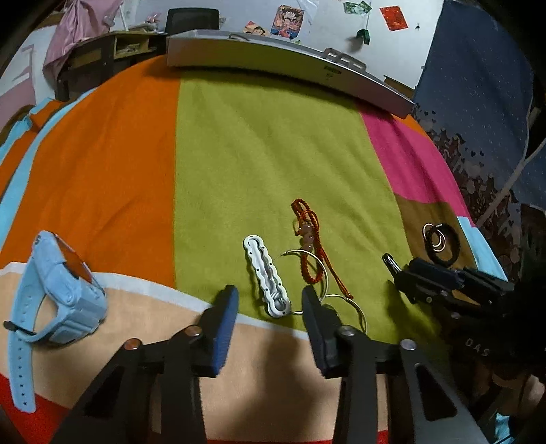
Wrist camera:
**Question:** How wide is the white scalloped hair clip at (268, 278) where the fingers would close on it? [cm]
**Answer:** 1.4 centimeters.

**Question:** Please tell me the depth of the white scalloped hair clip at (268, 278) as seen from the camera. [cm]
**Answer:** 12.9 centimeters.

